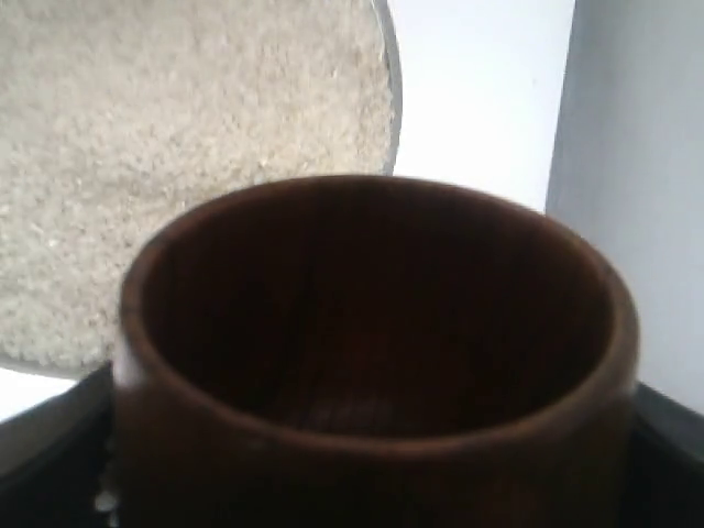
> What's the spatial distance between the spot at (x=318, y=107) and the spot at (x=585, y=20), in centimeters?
30.3 cm
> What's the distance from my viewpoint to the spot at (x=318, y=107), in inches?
10.0 in
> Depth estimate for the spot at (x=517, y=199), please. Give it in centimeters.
41.6 cm
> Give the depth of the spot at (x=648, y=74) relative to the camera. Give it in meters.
0.410 m
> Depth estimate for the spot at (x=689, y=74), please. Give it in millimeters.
387 mm
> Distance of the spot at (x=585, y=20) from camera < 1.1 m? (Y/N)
Y
